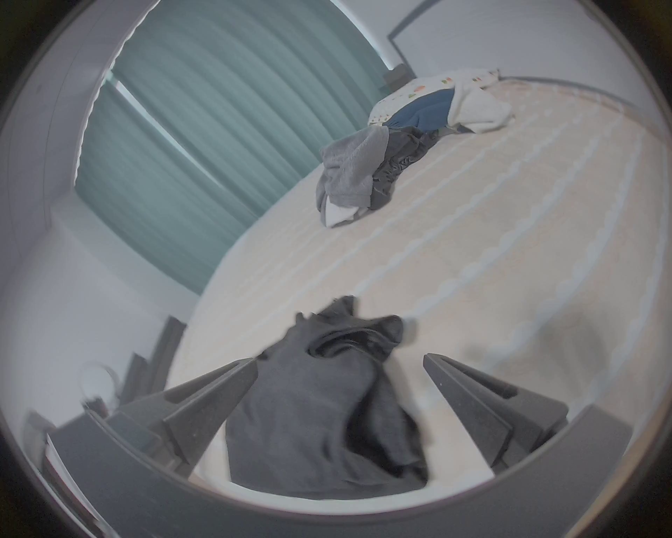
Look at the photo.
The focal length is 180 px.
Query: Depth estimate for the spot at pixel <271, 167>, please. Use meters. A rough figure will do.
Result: 1.37
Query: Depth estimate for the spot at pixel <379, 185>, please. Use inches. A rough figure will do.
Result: 12
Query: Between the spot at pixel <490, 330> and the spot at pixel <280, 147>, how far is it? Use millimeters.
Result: 1653
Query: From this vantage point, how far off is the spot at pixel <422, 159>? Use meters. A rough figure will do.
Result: 0.34
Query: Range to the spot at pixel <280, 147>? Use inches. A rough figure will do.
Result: 50
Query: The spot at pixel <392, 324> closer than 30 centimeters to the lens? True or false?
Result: true
